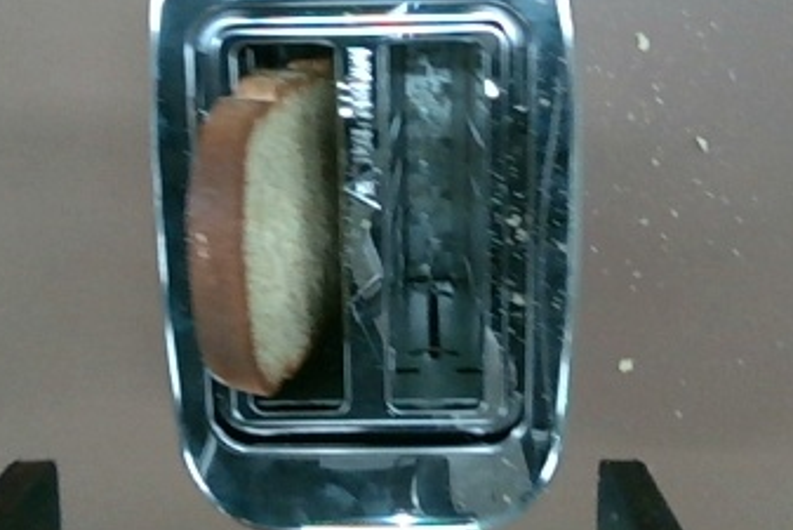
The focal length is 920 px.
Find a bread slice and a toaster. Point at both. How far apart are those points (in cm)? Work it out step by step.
Bread slice: at (264, 196), depth ≈ 29.9 cm
Toaster: at (420, 420), depth ≈ 34.2 cm
Offset across the image ≈ 10.1 cm
Depth offset = 34.2 - 29.9 = 4.3 cm
Distance = √(offset across the image² + depth offset²) = √(10.1² + 4.3²) = 11.0 cm
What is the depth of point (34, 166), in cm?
51.5
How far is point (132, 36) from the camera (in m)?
0.50
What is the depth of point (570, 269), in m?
0.33
